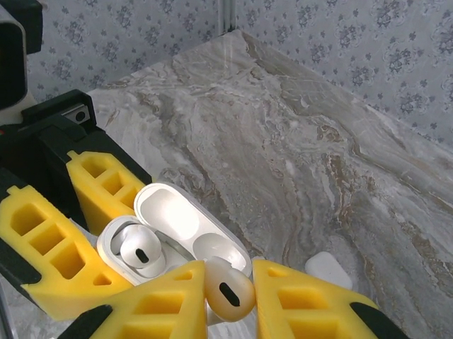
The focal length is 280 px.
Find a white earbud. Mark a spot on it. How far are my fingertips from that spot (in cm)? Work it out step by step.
Where the fingertips would meet: at (230, 274), depth ≈ 9.3 cm
White earbud: at (136, 244), depth ≈ 10.1 cm
Ahead = object depth − fingertip depth = 10.1 − 9.3 = 0.8 cm
Right of the fingertips ≈ -3.4 cm
Down from the fingertips ≈ -0.8 cm
Total distance = √(ahead² + right² + down²) = √(0.8² + (-3.4)² + (-0.8)²) = 3.6 cm
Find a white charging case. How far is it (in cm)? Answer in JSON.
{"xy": [189, 232], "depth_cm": 11.4}
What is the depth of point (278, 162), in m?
0.496
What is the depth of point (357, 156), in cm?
50.4
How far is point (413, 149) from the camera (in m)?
0.514
